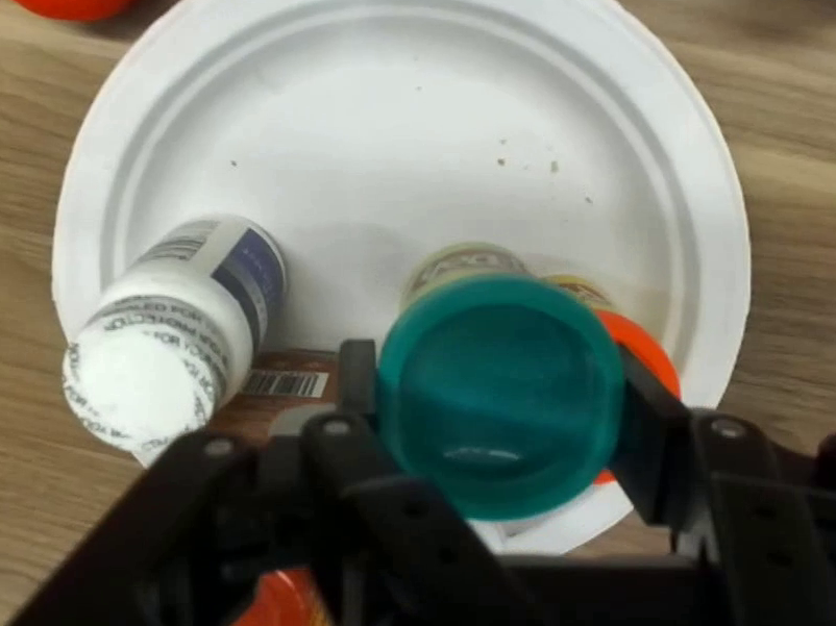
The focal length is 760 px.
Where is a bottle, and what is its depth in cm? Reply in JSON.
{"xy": [187, 320], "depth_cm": 19.2}
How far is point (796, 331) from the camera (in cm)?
24.8
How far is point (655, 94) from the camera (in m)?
0.211
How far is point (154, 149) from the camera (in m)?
0.244
